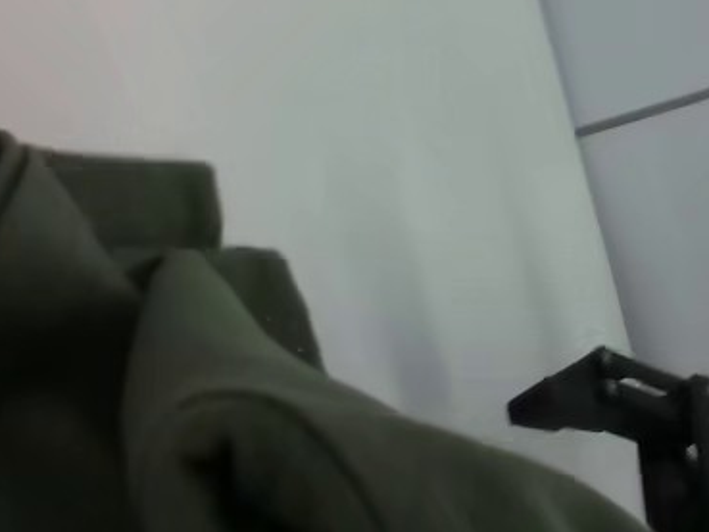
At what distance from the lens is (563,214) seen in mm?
699

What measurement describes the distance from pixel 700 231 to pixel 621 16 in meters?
0.146

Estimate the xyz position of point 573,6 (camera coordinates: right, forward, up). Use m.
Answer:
(0.142, 0.745, 0.169)

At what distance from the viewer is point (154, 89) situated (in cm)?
36.2

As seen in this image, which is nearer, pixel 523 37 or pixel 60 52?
pixel 60 52

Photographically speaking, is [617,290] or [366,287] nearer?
[366,287]

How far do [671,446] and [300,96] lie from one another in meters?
0.185

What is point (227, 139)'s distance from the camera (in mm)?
390

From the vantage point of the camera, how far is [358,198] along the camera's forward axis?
462 millimetres

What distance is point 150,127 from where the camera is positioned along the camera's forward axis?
0.355 m

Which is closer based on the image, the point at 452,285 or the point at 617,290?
the point at 452,285

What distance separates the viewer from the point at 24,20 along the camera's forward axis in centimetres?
31.8

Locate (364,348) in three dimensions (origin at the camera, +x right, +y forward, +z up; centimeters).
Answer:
(0.4, 43.6, -3.1)

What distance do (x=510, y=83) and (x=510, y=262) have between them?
129 mm

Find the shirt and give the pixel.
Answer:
[70,431]

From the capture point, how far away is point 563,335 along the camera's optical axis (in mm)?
642

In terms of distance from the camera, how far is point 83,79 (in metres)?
0.333

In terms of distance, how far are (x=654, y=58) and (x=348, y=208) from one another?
0.347m
